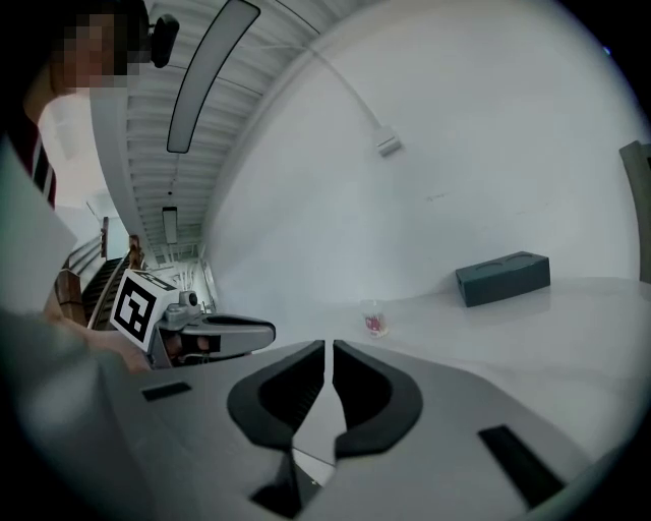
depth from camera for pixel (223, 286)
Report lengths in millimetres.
Approximately 2009 mm

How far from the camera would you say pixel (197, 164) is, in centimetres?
Approximately 135.5 cm

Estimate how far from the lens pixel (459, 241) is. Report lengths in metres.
Approximately 0.411 m

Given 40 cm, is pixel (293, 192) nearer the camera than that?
No

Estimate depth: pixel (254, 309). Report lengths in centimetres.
Approximately 140.4 cm

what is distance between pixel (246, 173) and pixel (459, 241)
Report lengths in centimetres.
Approximately 151.5 cm

